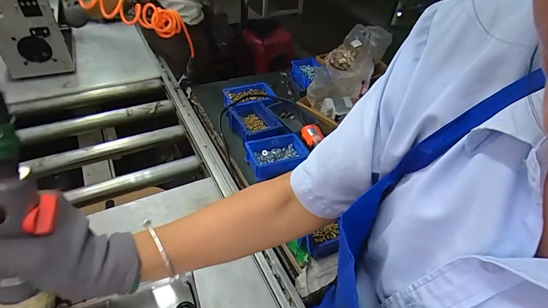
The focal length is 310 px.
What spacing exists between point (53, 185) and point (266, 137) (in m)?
0.597

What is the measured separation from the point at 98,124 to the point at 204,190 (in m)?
0.475

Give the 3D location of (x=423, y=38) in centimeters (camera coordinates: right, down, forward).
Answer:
(11.6, -9.0, 24.5)

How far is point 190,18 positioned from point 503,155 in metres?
1.243

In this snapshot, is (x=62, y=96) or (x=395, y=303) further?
(x=62, y=96)

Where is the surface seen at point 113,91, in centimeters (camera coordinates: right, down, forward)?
(-56.3, -21.8, 110.1)

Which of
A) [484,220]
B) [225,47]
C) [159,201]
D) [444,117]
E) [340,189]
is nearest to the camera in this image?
[484,220]

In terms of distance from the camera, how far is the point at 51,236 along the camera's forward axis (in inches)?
9.24

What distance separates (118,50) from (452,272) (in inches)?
54.50

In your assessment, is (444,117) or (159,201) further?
(159,201)

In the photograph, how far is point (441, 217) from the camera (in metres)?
0.218

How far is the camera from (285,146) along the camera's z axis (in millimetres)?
844

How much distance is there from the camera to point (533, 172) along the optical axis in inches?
6.08

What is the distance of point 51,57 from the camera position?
3.452ft

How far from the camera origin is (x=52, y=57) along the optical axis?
1055 millimetres

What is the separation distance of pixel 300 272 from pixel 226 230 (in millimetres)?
339

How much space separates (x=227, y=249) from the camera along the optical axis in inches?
12.69

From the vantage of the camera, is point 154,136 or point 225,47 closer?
point 154,136

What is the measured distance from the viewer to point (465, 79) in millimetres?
214

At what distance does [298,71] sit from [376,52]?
0.317 meters

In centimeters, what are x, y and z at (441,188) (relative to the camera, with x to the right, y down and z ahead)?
(11.7, 2.4, 21.9)

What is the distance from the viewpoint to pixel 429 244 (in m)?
0.225

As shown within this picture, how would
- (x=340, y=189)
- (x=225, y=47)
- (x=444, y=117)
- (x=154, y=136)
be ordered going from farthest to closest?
(x=225, y=47)
(x=154, y=136)
(x=340, y=189)
(x=444, y=117)
